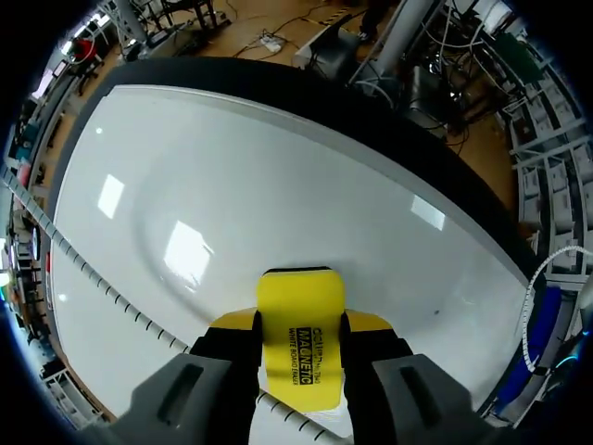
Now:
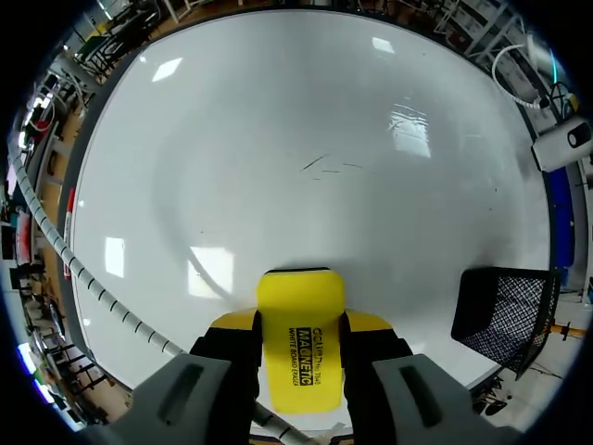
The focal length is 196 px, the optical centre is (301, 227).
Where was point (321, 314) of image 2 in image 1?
moved
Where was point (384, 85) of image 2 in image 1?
hidden
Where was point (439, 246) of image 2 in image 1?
out of view
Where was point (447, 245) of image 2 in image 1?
out of view
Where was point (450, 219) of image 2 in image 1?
out of view
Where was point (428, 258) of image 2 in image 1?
out of view
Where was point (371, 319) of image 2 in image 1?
on the gripper
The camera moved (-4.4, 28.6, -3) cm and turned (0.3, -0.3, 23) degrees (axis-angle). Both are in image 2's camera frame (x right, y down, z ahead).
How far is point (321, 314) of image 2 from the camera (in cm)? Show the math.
Match in image 1: it moved, so can't triangulate
Depth by eye ≈ 9.3 cm
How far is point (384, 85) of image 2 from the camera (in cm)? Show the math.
Match in image 1: hidden, so can't triangulate
Depth by eye ≈ 15.0 cm
